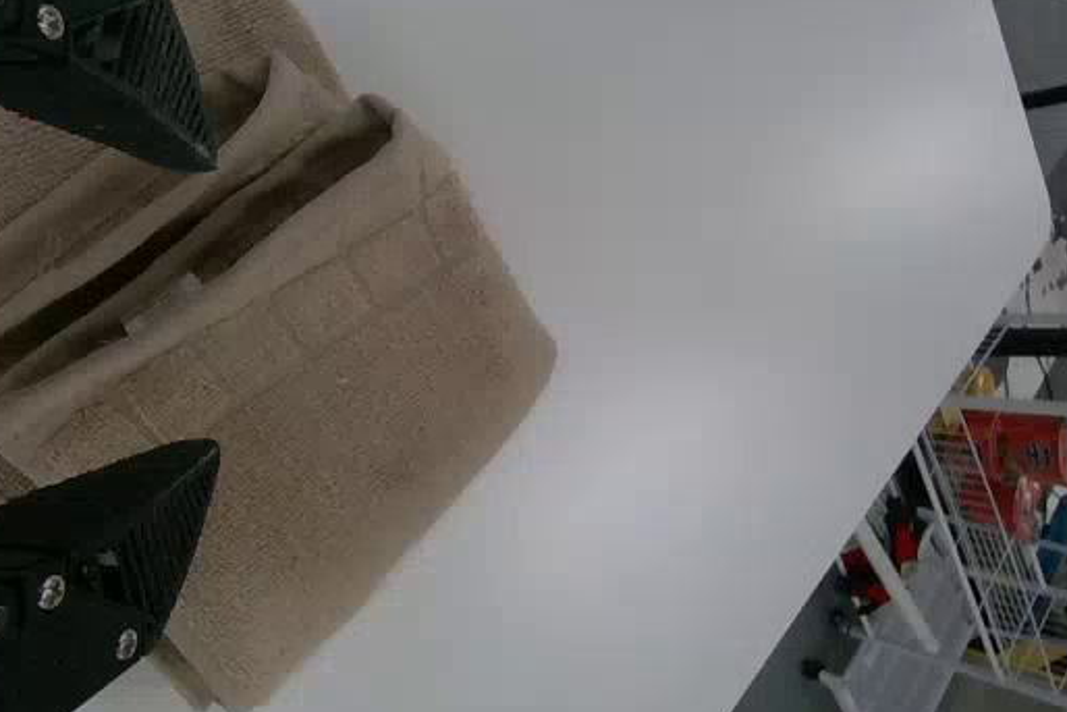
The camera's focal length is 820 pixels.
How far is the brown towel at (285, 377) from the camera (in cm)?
32.5
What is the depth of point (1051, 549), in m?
1.88
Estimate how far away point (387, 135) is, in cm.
32.7
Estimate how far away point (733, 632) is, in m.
0.47
